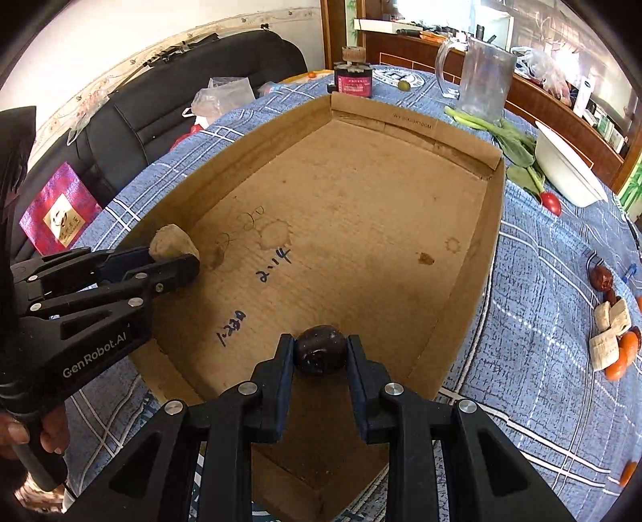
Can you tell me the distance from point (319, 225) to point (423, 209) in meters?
0.084

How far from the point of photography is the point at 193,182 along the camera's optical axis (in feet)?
0.556

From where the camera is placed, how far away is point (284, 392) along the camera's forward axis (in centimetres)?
8.4

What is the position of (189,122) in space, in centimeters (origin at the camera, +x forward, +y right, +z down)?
(74.8, -51.3, -62.1)

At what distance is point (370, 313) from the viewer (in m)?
0.138

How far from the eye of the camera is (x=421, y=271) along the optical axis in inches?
5.87

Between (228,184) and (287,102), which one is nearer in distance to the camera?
(228,184)

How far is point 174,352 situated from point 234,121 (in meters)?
0.293

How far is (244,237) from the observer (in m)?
0.171

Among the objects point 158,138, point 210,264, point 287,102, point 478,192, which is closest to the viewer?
point 210,264

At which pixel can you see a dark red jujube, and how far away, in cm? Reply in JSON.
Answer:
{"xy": [321, 348], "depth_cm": 10.8}

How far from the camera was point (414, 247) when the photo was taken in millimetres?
158

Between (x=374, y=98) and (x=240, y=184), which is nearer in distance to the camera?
(x=240, y=184)

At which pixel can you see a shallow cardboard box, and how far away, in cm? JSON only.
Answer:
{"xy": [361, 180], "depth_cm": 19.4}

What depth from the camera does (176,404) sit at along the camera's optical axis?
0.209 ft

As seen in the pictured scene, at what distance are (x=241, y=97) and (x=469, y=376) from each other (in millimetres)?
816

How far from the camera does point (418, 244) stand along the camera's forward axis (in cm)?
15.9

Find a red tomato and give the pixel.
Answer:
[552,202]

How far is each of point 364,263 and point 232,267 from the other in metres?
0.087

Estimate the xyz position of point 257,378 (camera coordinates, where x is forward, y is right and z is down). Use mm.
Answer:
(86, -23, 38)
